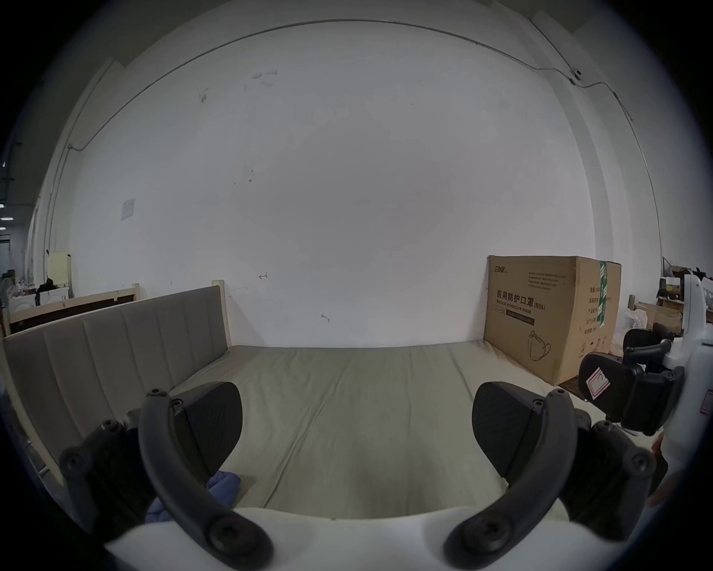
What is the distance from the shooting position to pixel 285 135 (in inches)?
37.92

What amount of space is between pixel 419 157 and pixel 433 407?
117.0 centimetres

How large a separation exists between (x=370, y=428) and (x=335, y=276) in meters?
0.74

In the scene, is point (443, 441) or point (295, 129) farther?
point (295, 129)

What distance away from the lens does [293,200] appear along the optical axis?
101.6 cm

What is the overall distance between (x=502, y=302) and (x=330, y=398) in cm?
95.8

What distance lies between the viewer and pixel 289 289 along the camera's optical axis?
3.508ft

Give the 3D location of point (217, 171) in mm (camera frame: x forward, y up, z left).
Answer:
(978, 697, 851)

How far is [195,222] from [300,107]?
939mm

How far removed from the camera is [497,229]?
104.4cm

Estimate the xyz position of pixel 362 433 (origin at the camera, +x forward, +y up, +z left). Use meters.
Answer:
(0.474, -0.390, -0.016)

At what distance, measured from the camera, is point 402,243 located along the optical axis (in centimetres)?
105.2

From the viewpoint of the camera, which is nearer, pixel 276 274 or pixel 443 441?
pixel 443 441

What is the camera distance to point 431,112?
94.0 centimetres

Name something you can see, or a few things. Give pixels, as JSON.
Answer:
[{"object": "short-sleeved shirt", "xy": [224, 484]}]

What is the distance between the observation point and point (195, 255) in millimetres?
1035

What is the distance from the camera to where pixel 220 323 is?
98.2 cm

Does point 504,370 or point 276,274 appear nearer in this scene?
point 504,370
